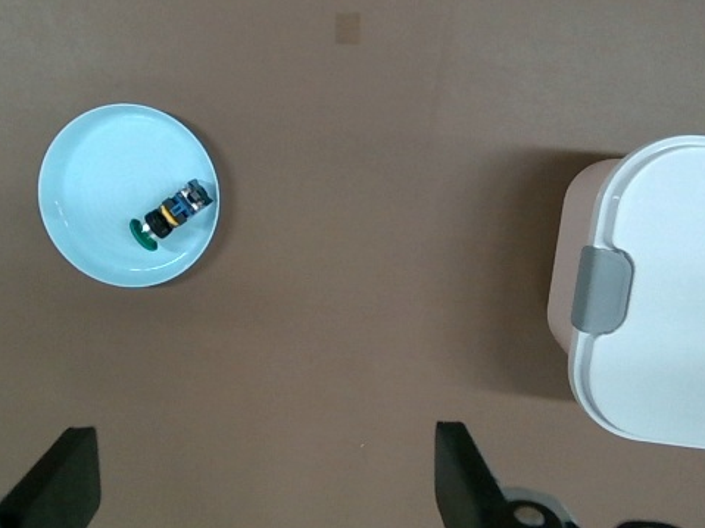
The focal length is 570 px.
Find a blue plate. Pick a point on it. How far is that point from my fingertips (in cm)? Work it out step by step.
Where the fingertips would meet: at (270, 433), depth ~ 16.4 cm
Blue plate: at (119, 159), depth ~ 57.8 cm
Forward = object depth - fingertip depth = 57.8 - 16.4 = 41.4 cm
Right of the fingertips ~ -17.9 cm
Down from the fingertips ~ -12.2 cm
Straight-line distance = sqrt(forward**2 + right**2 + down**2) = sqrt(41.4**2 + (-17.9)**2 + (-12.2)**2) = 46.7 cm
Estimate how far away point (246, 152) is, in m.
0.57
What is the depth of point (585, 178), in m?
0.50
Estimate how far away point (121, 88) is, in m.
0.57
